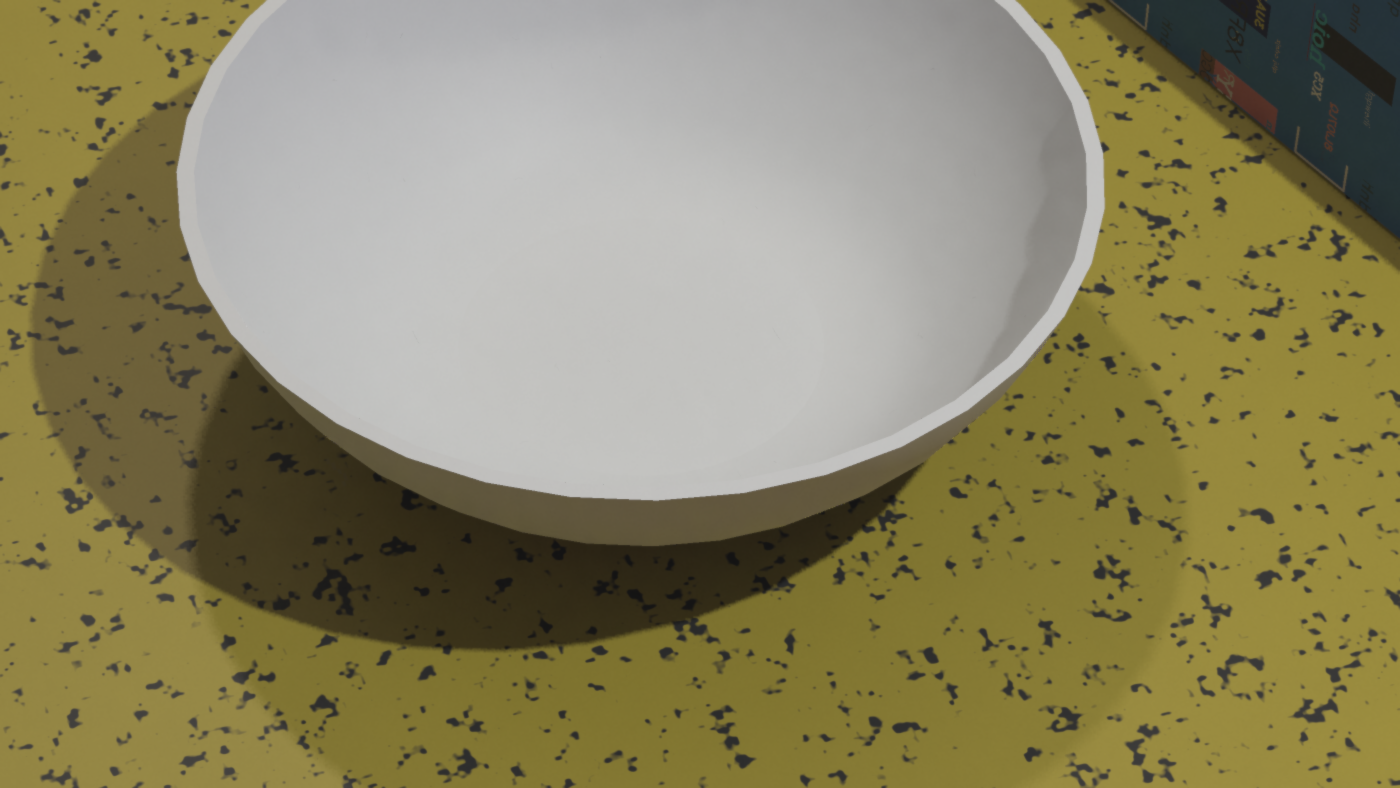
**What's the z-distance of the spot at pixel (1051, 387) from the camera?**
31.3 inches

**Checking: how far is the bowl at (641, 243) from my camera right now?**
32.1 inches

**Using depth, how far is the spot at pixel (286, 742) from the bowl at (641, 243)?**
5.2 inches

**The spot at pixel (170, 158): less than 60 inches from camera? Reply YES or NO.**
YES

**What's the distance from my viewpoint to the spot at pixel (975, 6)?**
31.5 inches

